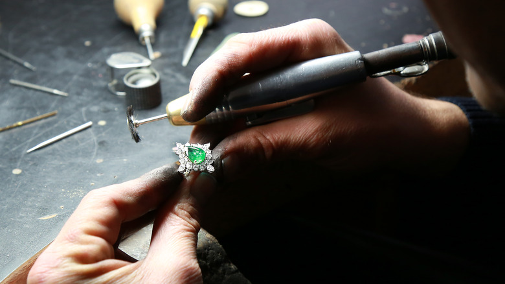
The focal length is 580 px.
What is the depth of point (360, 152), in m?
0.341
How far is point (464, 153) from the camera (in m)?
0.375
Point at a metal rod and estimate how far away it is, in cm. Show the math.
Position in the image: (61, 136)
Edges: (26, 152), (92, 122)
Size in the image = √((92 - 26)² + (152 - 122)²) = 72 px
True size ≈ 4.6 cm
Depth = focal length · true size / size in the image = 580 · 4.6 / 72 = 37.1 cm
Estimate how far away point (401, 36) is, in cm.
46.6
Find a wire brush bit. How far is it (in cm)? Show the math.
Position in the image: (132, 124)
Edges: (128, 106), (137, 142)
Size in the image = √((137 - 128)² + (142 - 106)²) = 37 px
True size ≈ 2.1 cm
Depth = focal length · true size / size in the image = 580 · 2.1 / 37 = 32.9 cm
